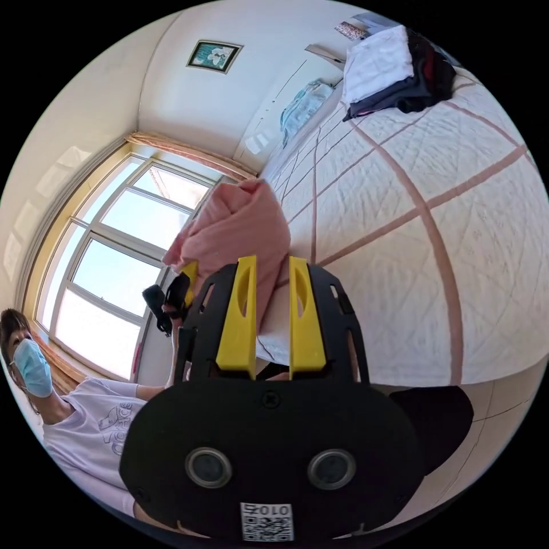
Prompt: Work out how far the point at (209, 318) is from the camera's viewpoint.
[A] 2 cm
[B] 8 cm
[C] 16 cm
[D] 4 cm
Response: B

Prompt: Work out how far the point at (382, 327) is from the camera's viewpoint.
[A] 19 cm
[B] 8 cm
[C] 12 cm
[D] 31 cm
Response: C

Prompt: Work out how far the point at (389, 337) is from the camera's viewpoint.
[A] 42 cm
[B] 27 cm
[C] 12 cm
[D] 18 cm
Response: C

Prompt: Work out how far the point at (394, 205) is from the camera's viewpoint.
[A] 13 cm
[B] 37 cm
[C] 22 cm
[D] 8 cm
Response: A

